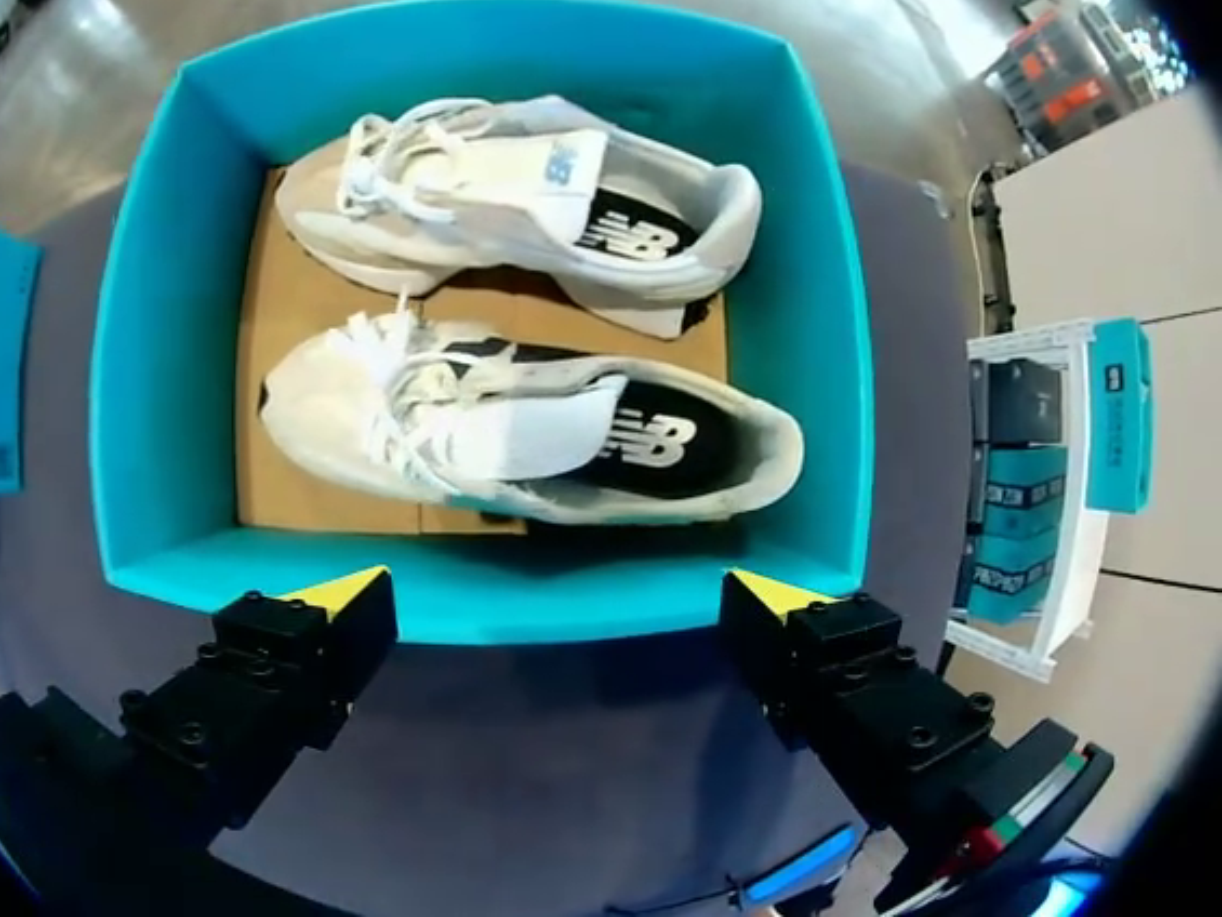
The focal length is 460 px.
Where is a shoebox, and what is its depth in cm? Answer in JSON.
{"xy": [297, 299], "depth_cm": 27.5}
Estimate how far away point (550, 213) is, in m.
0.187
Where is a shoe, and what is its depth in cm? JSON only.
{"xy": [470, 182], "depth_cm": 20.1}
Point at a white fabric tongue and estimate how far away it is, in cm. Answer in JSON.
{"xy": [517, 435], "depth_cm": 17.6}
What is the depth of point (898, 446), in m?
0.322
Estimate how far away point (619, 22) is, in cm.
17.6
